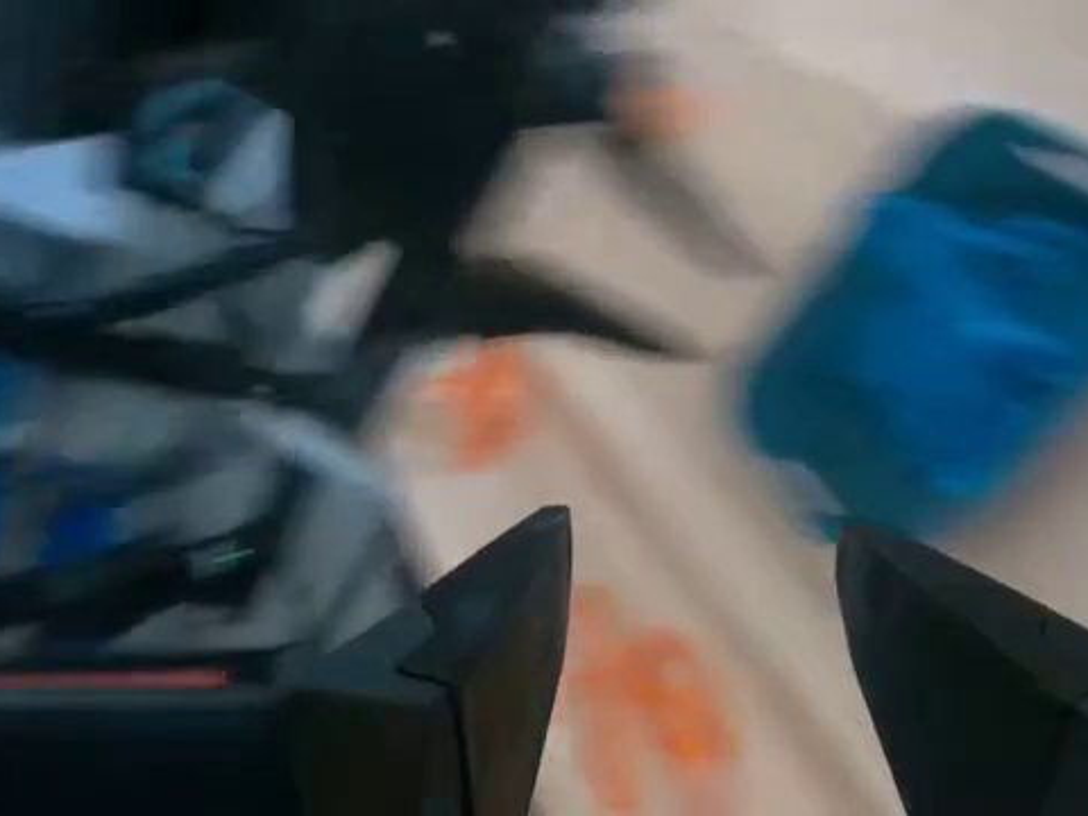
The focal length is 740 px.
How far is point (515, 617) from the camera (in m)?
0.072
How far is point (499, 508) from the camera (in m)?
0.494
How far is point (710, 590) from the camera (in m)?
0.363
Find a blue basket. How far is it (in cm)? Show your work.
Position in the image: (964, 325)
Edges: (857, 237), (1057, 422)
Span in the image = sqrt((1057 - 857)^2 + (422 - 237)^2) = 272 px
Real span ≈ 9.9 cm
Depth = focal length * real span / span in the image = 740 * 9.9 / 272 = 26.9 cm
